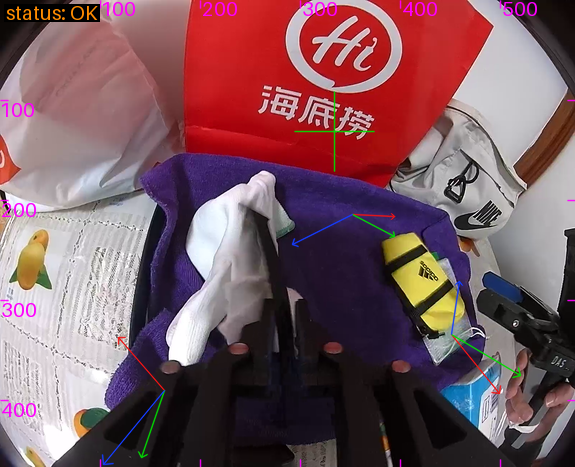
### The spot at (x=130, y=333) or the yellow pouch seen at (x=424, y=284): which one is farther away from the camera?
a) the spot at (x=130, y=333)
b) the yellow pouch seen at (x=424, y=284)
b

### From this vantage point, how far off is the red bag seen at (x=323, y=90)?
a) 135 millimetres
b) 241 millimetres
a

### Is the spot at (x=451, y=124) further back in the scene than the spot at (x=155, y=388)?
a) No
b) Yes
b

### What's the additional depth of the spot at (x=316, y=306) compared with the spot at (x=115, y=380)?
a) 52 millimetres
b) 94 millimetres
b

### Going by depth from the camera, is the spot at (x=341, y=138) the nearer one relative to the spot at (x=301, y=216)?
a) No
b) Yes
b

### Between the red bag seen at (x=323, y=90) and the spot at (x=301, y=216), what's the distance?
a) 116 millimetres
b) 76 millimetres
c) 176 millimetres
a

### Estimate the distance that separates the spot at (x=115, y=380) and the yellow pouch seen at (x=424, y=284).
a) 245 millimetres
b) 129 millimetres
a

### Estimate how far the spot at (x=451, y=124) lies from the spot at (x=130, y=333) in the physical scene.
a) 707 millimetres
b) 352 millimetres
b

